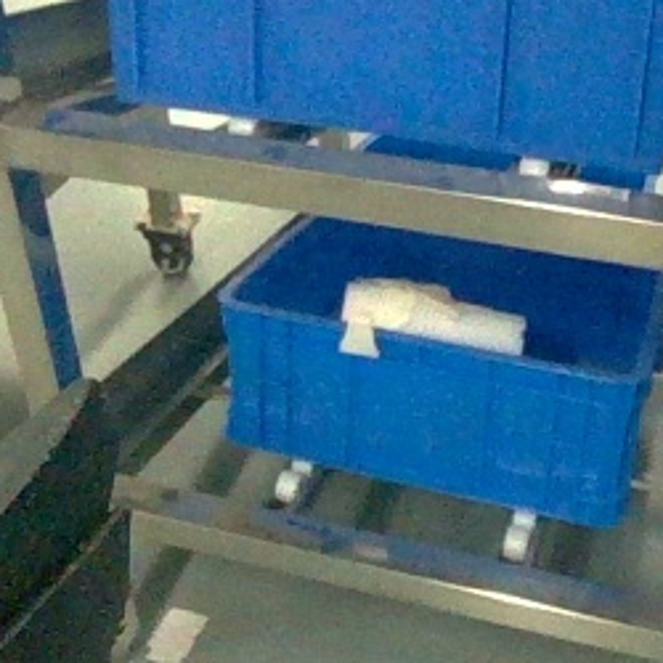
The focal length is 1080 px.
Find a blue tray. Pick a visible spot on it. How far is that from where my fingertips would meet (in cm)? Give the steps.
Where the fingertips would meet: pixel (569, 423), depth ≈ 10.0 cm
Blue tray: pixel (537, 433), depth ≈ 101.0 cm
Ahead = object depth - fingertip depth = 101.0 - 10.0 = 91.0 cm
Right of the fingertips ≈ 4.8 cm
Down from the fingertips ≈ 21.5 cm
Distance = sqrt(ahead^2 + right^2 + down^2) = sqrt(91.0^2 + 4.8^2 + 21.5^2) = 93.6 cm
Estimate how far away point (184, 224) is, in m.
1.802
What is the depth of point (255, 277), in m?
1.132
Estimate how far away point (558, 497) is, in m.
1.035
